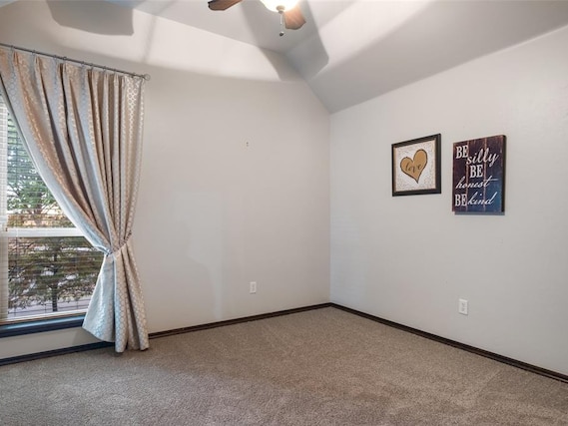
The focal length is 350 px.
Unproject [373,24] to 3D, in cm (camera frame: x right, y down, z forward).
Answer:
(76, -159, 293)

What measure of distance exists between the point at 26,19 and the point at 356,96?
9.53ft

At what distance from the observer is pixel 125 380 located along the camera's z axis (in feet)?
7.40

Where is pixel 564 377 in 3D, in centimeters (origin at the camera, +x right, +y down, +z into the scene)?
(181, 106, 226)

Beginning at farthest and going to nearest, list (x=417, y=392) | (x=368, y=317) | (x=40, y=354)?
(x=368, y=317) > (x=40, y=354) > (x=417, y=392)

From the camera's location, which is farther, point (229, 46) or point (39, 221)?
point (229, 46)

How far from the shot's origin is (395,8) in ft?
8.94

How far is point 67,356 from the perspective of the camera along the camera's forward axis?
2.61 meters

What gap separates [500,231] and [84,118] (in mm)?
3225

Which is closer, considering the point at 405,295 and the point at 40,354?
the point at 40,354

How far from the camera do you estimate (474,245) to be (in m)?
2.76

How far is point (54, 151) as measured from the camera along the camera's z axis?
2.48 meters

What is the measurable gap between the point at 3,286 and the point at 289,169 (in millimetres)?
2722

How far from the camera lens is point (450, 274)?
9.61 ft

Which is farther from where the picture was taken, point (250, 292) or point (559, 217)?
point (250, 292)

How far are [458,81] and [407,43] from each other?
1.72ft

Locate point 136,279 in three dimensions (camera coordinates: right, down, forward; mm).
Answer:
(-1191, 539, 2779)

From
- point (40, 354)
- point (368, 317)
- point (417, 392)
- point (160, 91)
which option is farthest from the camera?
point (368, 317)

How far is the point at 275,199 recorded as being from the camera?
376cm

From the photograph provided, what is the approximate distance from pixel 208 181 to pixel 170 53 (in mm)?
1193

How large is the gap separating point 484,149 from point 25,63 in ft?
11.1

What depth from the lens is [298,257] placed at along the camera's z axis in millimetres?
3930

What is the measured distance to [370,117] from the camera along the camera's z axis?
3.63 m
